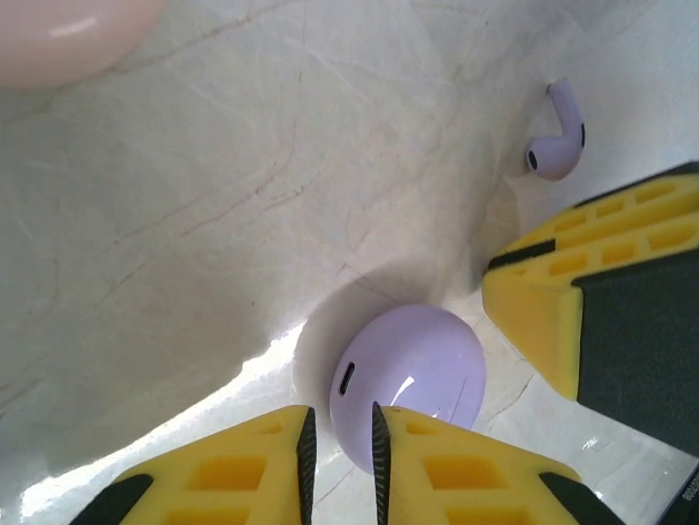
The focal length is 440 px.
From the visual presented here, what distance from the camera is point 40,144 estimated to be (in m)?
0.072

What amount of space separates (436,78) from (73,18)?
0.284 feet

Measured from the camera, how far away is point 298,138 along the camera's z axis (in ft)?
0.324

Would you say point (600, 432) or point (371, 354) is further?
point (600, 432)

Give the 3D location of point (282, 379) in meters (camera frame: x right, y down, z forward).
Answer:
(-0.017, 0.030, 0.111)

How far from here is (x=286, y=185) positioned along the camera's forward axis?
100 mm

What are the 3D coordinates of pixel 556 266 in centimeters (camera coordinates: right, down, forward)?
(5.7, 0.1, 12.1)

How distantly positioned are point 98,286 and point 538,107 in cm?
14.0

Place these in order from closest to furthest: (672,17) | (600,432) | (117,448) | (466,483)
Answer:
(466,483), (117,448), (672,17), (600,432)

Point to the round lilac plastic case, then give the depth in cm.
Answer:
(408, 379), 11.0 cm

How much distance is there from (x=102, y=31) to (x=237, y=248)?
4.7cm

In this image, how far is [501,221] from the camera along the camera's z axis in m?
0.148

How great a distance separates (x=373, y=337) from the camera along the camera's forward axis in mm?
114

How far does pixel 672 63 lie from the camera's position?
19.5 centimetres

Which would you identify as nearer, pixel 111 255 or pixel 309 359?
pixel 111 255

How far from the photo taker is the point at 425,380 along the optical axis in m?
0.114

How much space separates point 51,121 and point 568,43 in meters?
0.155

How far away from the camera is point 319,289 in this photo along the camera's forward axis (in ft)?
0.365
